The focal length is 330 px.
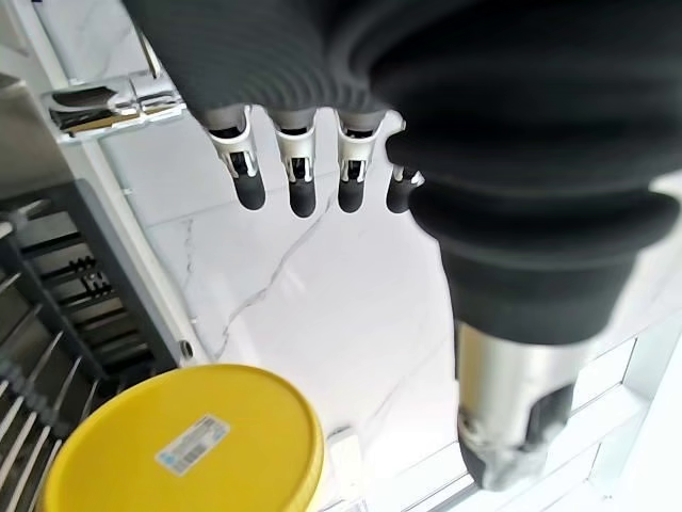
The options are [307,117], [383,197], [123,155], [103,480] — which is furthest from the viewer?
[383,197]

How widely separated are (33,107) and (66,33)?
6.61 inches

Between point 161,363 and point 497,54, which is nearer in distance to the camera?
point 497,54

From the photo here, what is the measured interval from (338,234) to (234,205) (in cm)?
18.1

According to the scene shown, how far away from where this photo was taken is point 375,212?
23.94 inches

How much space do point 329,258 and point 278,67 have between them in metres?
0.541

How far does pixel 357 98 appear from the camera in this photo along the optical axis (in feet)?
0.230

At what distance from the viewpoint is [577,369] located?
0.066 meters

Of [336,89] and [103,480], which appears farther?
[103,480]

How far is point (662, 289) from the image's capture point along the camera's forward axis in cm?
121.5

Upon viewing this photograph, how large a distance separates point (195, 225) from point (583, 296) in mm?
518

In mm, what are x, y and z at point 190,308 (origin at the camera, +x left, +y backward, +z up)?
(250, -538, -56)

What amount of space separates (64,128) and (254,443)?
12.39 inches

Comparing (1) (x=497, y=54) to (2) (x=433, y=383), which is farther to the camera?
(2) (x=433, y=383)

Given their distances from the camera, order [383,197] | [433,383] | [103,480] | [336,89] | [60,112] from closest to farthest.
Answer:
[336,89], [103,480], [60,112], [383,197], [433,383]

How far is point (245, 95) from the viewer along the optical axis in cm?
7.8

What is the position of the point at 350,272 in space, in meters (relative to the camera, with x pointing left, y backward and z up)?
(-0.008, -0.636, 0.003)

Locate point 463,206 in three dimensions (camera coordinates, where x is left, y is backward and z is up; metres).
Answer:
(-0.020, -0.056, 0.011)

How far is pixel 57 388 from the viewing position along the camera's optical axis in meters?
0.291

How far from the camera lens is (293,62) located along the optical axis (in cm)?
6.3

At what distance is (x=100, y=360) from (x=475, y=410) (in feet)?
1.301

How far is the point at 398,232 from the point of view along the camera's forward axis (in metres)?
0.645

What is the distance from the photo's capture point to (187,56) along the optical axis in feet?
0.220
